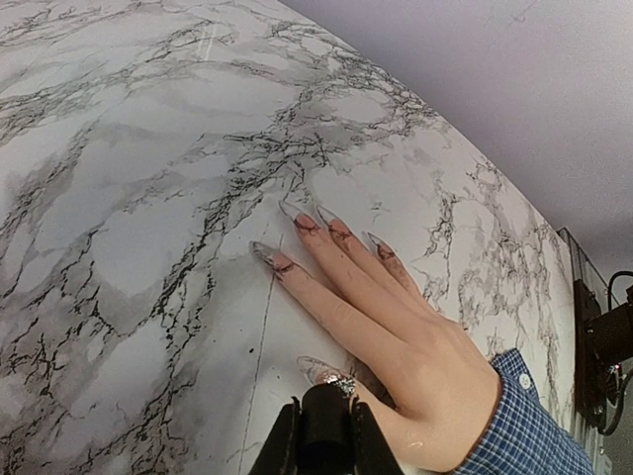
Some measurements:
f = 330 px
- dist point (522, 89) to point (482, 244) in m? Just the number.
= 0.263
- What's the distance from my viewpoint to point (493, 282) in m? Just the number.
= 0.257
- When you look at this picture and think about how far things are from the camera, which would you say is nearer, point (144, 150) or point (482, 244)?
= point (144, 150)
